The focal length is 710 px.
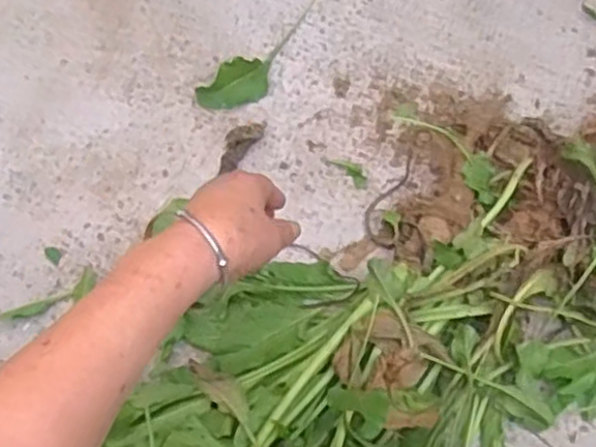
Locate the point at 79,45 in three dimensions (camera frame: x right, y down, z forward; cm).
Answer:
(-25.5, -20.8, 82.0)

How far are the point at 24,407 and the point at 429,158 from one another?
1.845 ft

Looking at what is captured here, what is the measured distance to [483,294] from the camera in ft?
2.309

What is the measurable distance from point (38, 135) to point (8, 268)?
0.507 feet

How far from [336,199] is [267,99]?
140 mm

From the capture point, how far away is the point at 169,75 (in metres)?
0.817

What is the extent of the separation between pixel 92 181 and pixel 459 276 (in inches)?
16.08

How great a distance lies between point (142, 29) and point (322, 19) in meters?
0.211

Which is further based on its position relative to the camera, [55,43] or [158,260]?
[55,43]

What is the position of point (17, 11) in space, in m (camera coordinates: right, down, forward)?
(-0.333, -0.251, 0.830)

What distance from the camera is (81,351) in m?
0.345

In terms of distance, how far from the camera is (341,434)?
26.81 inches

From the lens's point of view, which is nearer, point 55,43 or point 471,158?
point 471,158

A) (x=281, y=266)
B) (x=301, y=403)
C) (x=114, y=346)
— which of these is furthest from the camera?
(x=281, y=266)

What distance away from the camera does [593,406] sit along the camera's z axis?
0.717 m

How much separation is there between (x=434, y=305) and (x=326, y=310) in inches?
4.29

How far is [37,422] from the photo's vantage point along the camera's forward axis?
0.314 metres

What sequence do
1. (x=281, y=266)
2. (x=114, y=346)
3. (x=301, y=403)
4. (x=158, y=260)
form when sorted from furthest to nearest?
(x=281, y=266) → (x=301, y=403) → (x=158, y=260) → (x=114, y=346)

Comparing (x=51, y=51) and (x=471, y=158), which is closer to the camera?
(x=471, y=158)

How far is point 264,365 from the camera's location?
0.716 metres

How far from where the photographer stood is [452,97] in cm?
80.0

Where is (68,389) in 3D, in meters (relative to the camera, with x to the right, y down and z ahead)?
(-0.106, 0.077, 0.330)

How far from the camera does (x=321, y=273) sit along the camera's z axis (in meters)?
0.748
